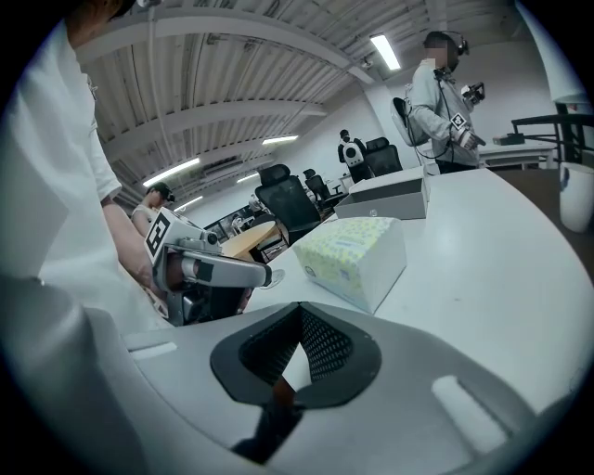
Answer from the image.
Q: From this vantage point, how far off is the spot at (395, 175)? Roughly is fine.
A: 0.4 meters
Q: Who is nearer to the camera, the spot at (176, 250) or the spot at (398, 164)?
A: The spot at (176, 250)
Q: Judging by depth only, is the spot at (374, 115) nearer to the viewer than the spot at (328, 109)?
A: Yep
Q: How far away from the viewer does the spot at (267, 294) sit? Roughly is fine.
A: 0.3 meters
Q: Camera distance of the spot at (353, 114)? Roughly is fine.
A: 2.9 meters
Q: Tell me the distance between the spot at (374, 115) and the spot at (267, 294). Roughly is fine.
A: 4.3 meters
